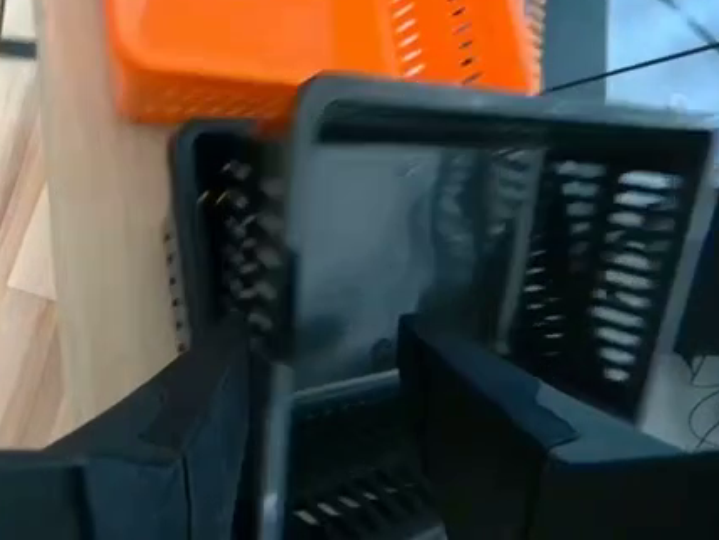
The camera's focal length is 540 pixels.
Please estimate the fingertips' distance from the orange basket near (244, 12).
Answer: 159 mm.
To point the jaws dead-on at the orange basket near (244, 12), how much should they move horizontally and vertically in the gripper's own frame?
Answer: Left: 26 mm / up: 65 mm.
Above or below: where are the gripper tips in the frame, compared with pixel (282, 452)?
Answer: Above.
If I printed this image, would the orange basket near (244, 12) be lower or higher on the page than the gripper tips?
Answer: Higher.
